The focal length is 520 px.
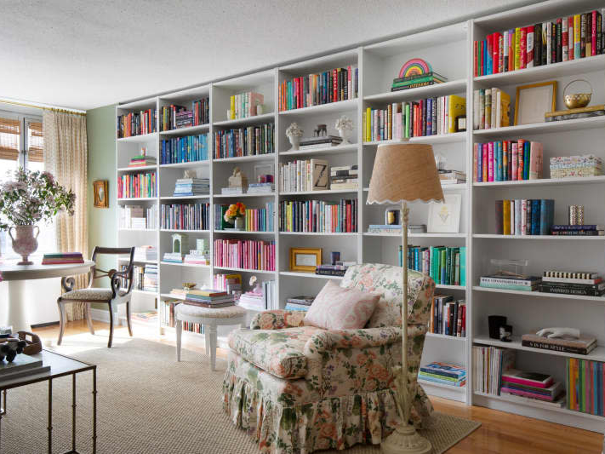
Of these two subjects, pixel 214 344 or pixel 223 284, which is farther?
pixel 223 284

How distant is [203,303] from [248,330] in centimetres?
102

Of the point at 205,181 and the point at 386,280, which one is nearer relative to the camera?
the point at 386,280

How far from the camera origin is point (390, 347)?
282cm

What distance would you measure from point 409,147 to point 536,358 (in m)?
1.85

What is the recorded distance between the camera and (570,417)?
3083mm

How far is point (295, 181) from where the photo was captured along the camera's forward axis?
4347 mm

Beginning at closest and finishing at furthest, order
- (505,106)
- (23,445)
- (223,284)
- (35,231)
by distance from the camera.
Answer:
1. (23,445)
2. (505,106)
3. (223,284)
4. (35,231)

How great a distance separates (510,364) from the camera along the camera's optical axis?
3.43 m

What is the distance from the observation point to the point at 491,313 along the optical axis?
361 cm

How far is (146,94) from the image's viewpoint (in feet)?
18.2

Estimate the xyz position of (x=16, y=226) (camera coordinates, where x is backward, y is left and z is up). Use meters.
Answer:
(-4.47, 2.47, 0.01)

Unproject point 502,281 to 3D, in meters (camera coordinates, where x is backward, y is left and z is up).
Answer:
(-3.30, -1.27, -0.34)

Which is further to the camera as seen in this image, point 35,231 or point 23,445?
point 35,231

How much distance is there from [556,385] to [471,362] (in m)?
0.51

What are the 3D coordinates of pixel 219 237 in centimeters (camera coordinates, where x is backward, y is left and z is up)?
(-514, 82, -10)

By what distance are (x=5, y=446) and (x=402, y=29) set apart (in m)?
3.54

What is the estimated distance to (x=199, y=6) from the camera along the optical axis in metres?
3.24

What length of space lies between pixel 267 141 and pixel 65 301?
8.01ft

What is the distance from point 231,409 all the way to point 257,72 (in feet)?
9.64

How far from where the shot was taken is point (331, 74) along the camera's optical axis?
4.13 m

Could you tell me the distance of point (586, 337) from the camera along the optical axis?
319cm

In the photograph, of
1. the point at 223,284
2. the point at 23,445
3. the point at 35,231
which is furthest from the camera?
the point at 35,231
